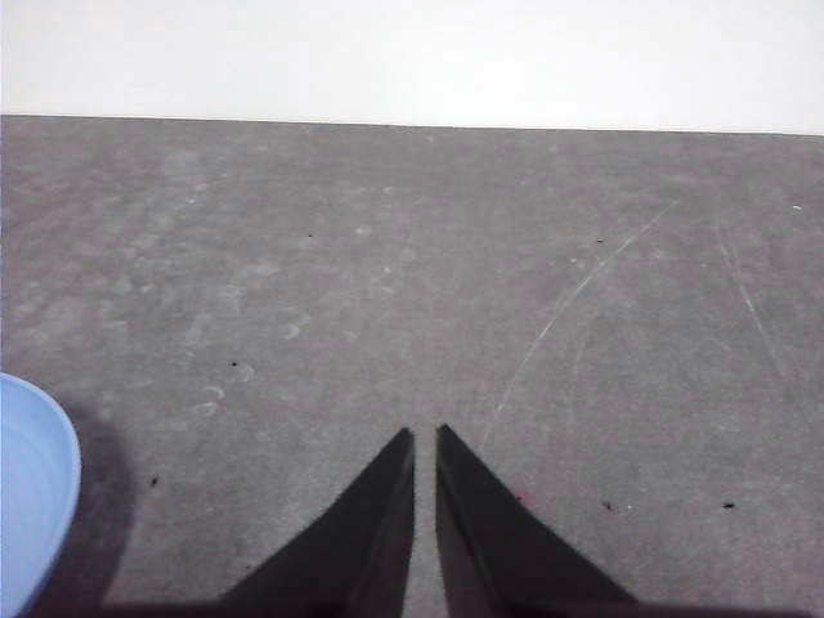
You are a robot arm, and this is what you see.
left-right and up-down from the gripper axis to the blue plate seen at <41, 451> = 0.164 metres left / 0.076 metres down
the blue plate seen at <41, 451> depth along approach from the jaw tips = 0.107 metres
